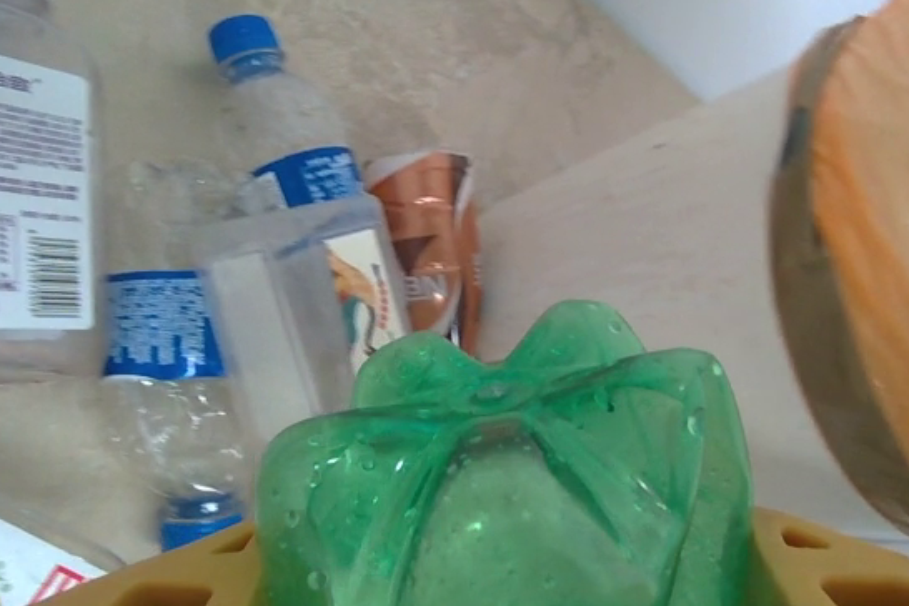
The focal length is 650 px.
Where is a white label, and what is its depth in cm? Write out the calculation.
Location: (42, 277)
Endpoints: (41, 67), (41, 328)
Size in the image = 328 - 67 = 261 px
Physical size ≈ 9.2 cm
Distance from the camera = focal length × physical size / size in the image = 650 × 9.2 / 261 = 22.9 cm
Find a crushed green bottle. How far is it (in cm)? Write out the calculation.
Location: (515, 533)
Endpoints: (258, 505), (750, 505)
Size in the image = 750 - 258 = 492 px
Physical size ≈ 5.5 cm
Distance from the camera = focal length × physical size / size in the image = 650 × 5.5 / 492 = 7.3 cm
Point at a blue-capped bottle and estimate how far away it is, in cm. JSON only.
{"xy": [175, 427], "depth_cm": 24.6}
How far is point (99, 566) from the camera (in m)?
0.21
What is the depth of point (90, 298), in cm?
22.3
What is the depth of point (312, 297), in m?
0.22
